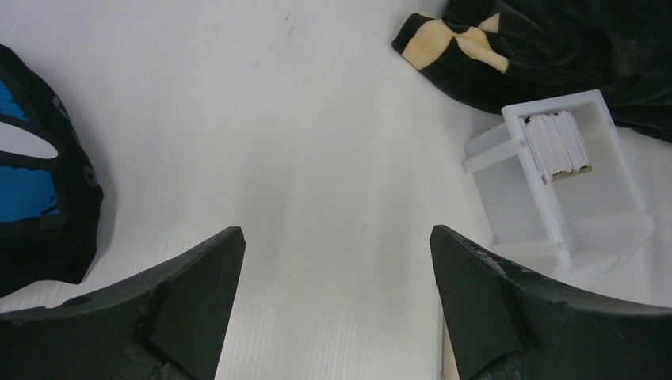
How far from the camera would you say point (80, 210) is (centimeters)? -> Roughly 23.3 cm.
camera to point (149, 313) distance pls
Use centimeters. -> Roughly 7.5 cm.
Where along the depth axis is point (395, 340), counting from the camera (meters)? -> Roughly 0.297 m from the viewpoint.
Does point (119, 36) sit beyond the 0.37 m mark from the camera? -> No
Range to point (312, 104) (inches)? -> Close to 12.7 in.
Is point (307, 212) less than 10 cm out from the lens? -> No
